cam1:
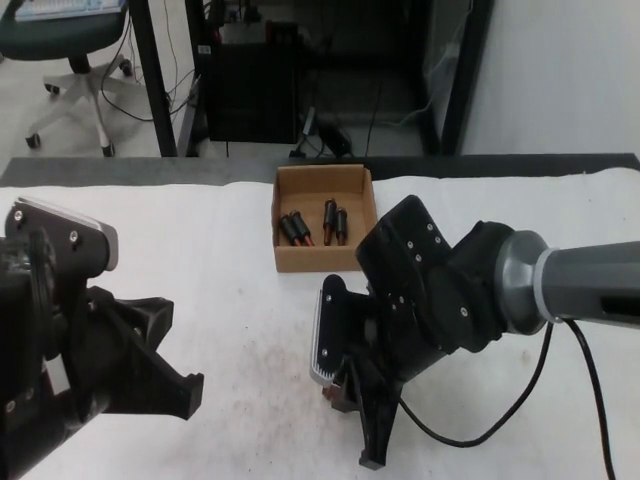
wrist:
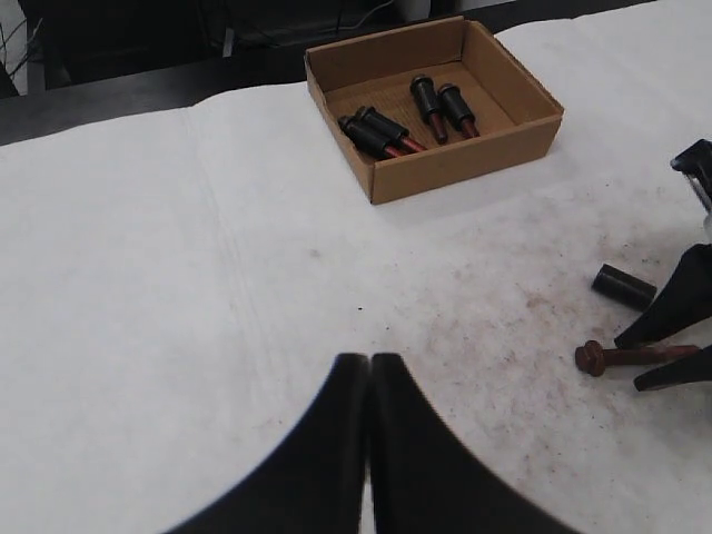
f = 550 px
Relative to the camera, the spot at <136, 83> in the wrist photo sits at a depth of 19 inches.
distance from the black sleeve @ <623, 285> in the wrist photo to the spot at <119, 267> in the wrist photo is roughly 13 inches
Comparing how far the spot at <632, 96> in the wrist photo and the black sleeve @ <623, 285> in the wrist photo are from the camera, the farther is the spot at <632, 96> in the wrist photo.
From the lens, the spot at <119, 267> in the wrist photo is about 14 inches away.
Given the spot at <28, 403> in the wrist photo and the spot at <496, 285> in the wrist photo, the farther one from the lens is the spot at <496, 285> in the wrist photo.
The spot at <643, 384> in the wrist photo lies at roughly 11 inches from the camera.
